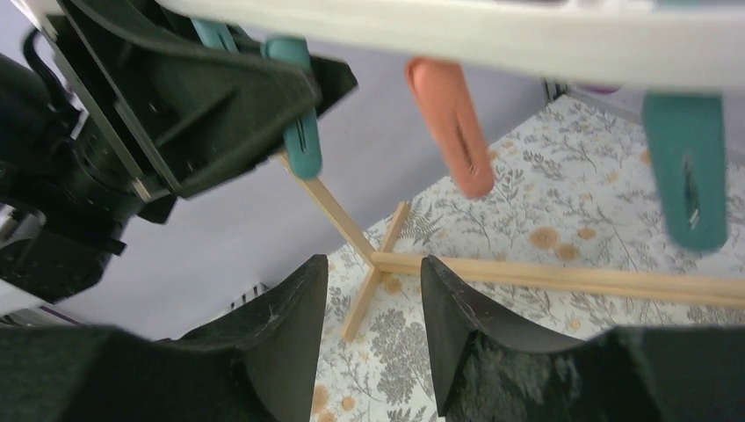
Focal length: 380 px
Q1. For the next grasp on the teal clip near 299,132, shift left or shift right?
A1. In this image, the teal clip near 299,132 sits on the gripper's left.

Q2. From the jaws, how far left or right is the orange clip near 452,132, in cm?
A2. Lining my fingers up with the orange clip near 452,132 takes a sideways move of 2.8 centimeters to the right.

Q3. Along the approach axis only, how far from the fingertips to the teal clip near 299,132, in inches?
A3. Looking down the gripper's axis, the fingertips are behind the teal clip near 299,132 by 1.8 inches.

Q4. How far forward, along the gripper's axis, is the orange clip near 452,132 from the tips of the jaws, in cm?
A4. The fingertips would draw even with the orange clip near 452,132 after a forward move of 2.8 centimeters.

